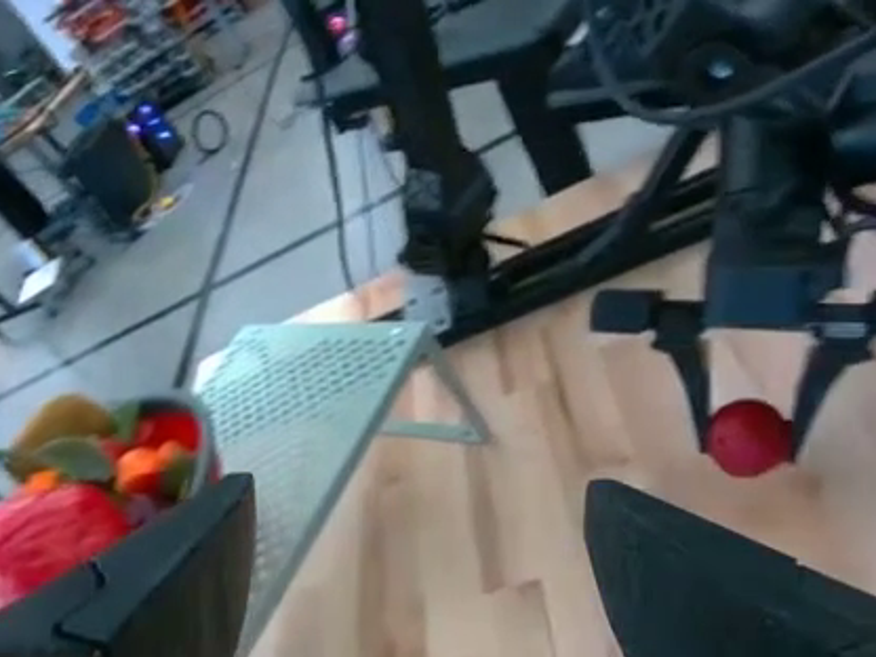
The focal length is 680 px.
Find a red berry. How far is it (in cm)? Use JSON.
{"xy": [748, 428], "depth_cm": 40.5}
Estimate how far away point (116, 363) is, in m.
3.268
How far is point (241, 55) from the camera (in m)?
5.670
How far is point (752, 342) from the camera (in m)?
0.508
